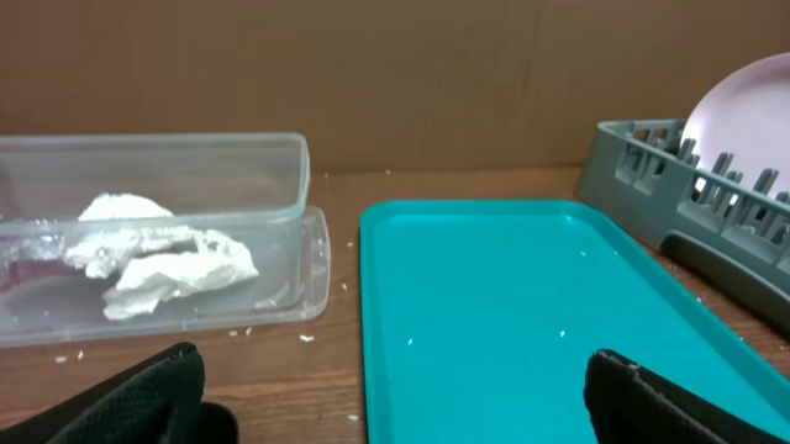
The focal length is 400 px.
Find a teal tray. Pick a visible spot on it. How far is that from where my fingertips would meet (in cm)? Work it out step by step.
Where the fingertips would meet: pixel (392, 365), depth ≈ 9.5 cm
Teal tray: pixel (511, 285), depth ≈ 38.9 cm
Ahead = object depth - fingertip depth = 38.9 - 9.5 = 29.4 cm
Right of the fingertips ≈ 11.3 cm
Down from the fingertips ≈ 2.6 cm
Total distance = sqrt(ahead^2 + right^2 + down^2) = sqrt(29.4^2 + 11.3^2 + 2.6^2) = 31.6 cm
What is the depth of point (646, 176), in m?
0.480
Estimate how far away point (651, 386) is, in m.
0.074
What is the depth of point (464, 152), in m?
0.640
